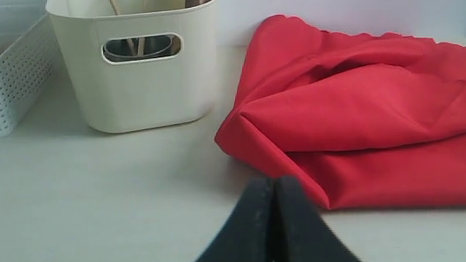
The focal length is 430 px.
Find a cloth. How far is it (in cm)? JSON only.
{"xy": [381, 116], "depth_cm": 44.0}
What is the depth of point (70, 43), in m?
0.43
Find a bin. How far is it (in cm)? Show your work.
Pixel: (156, 84)
Edge pixels: (60, 50), (215, 41)
Apparent span = sqrt((215 - 60)^2 + (50 - 41)^2) = 155 px
True span: about 16.0 cm
Depth = focal length * true span / apparent span = 430 * 16.0 / 155 = 44.4 cm
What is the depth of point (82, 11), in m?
0.60
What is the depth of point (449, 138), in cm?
46.7
